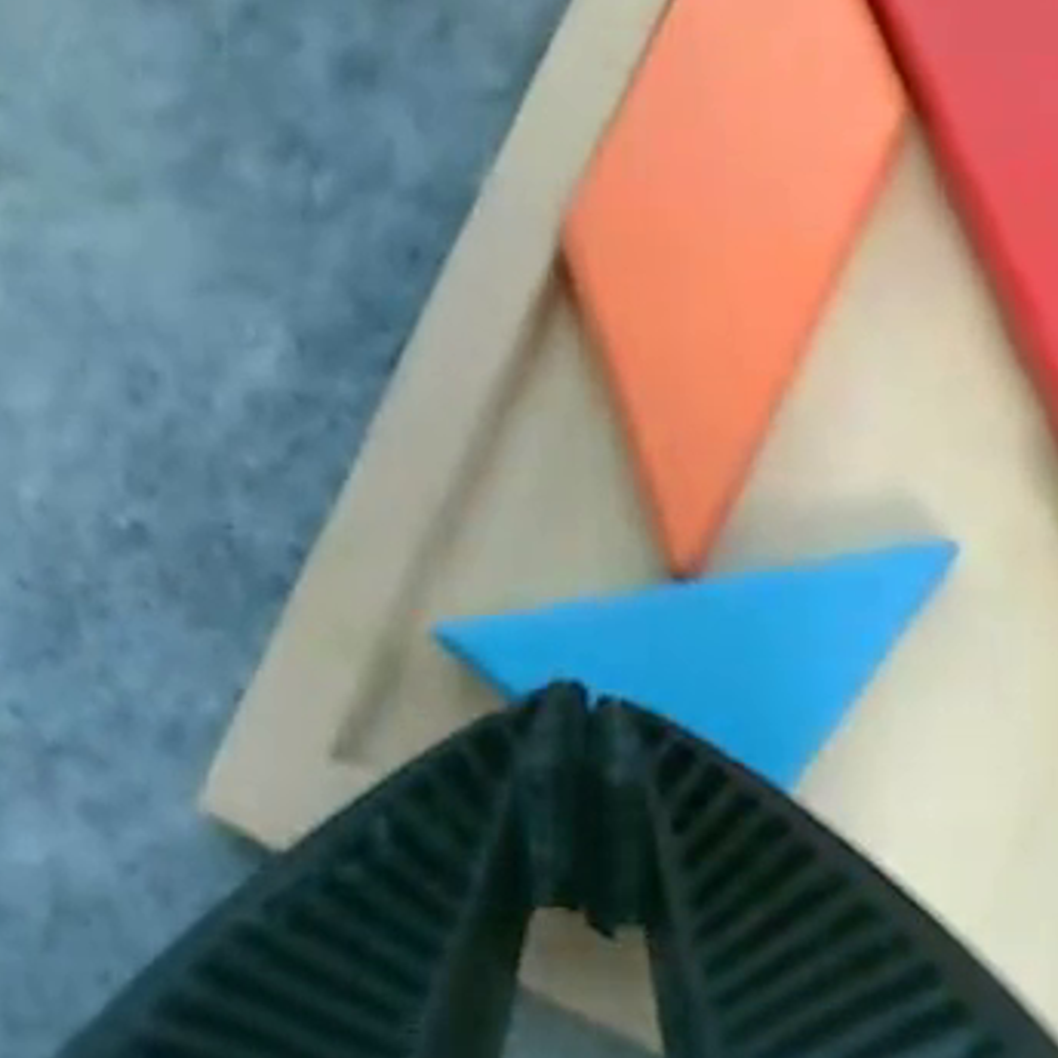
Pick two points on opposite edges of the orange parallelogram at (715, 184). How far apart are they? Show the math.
True size: about 2.6 cm
Opposite edges: (606, 133), (851, 248)
Size in the image = sqrt((851 - 606)^2 + (248 - 133)^2) = 271 px
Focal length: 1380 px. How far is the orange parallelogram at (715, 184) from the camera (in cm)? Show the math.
Distance = focal length * true size / size in the image = 1380 * 2.6 / 271 = 13.2 cm
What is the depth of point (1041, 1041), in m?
0.084
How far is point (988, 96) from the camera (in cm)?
12.6
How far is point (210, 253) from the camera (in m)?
0.147
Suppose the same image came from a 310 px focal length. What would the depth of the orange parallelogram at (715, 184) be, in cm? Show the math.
Distance = focal length * true size / size in the image = 310 * 2.6 / 271 = 3.0 cm
